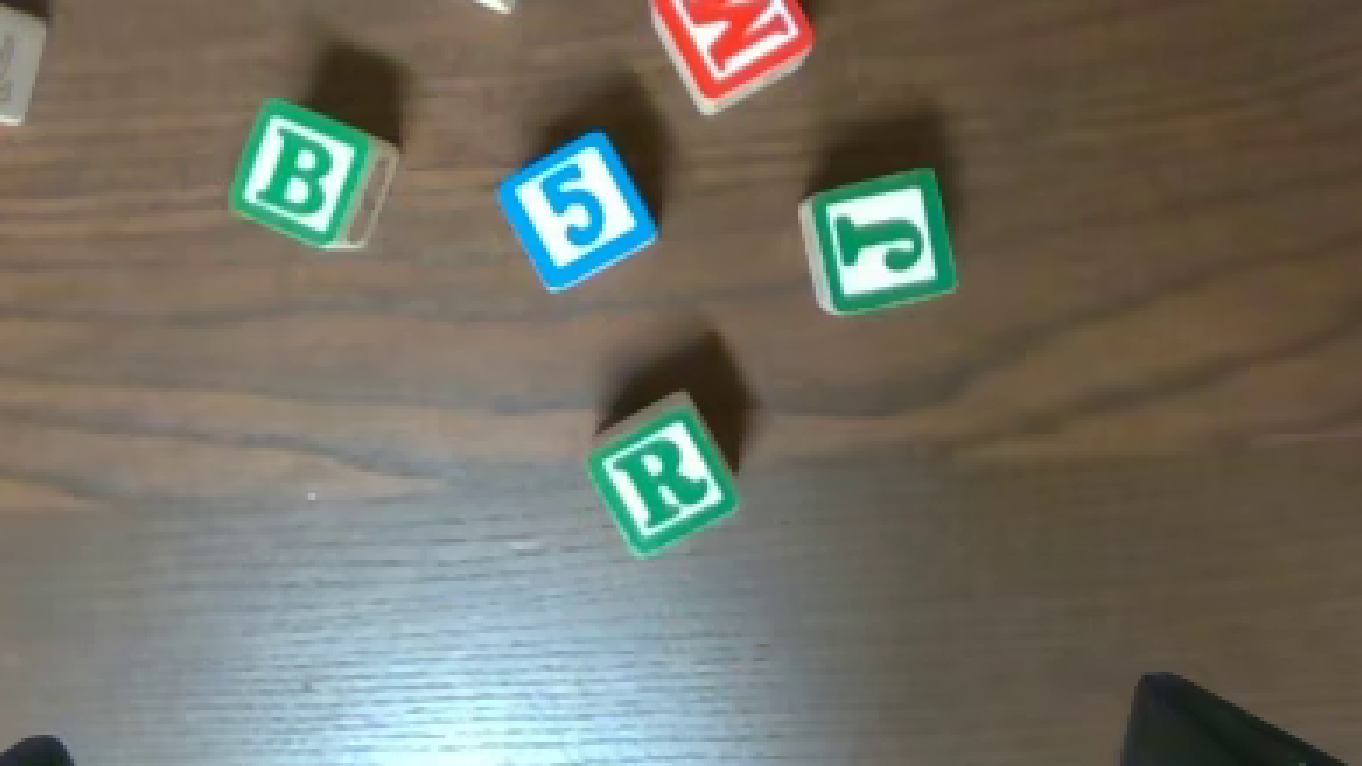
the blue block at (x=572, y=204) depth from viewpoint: 11.0 inches
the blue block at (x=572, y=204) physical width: 1.2 inches
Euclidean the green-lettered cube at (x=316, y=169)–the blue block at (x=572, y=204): 2.5 inches
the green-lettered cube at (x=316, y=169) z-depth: 11.2 inches
